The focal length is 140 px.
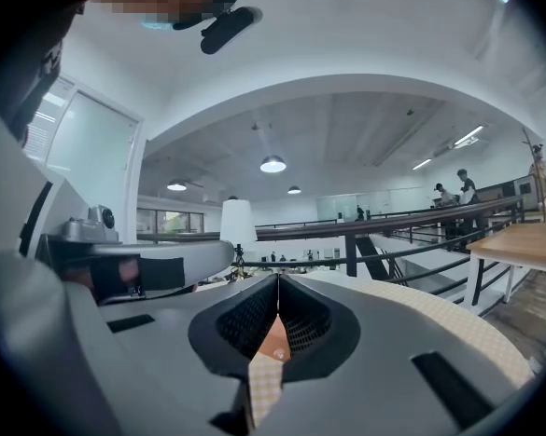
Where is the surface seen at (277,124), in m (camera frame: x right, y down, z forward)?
(0.100, -2.387, 3.134)

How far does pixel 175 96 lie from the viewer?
1334 millimetres

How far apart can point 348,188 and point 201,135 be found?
566.2cm

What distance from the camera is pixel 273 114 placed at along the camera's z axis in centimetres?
277.7

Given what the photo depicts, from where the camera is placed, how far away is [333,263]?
32.39 inches

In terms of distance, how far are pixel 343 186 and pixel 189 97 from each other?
228.39 inches

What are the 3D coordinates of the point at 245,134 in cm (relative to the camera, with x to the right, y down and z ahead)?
(-76.3, -227.4, 343.8)

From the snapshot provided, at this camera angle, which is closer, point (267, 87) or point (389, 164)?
point (267, 87)

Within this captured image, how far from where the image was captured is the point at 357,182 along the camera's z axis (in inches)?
205.09

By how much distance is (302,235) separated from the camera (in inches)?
33.92

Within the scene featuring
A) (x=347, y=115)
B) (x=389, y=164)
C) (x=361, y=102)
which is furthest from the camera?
(x=389, y=164)

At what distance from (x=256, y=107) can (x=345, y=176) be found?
5.358 m

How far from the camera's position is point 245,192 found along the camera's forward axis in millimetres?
6377

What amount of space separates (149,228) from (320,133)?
659.2 cm

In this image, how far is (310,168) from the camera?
18.512ft

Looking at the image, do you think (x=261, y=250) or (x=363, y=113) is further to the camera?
(x=261, y=250)

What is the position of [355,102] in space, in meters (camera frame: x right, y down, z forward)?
(1.866, -2.620, 2.305)

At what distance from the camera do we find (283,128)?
3283mm

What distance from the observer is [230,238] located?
1.766 feet

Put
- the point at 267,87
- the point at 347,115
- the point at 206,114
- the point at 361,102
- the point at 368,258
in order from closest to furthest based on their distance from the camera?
the point at 368,258, the point at 267,87, the point at 206,114, the point at 361,102, the point at 347,115

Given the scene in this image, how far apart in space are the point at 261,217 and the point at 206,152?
140.53 inches

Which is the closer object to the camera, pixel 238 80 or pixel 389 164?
pixel 238 80

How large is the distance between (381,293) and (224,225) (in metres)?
0.645
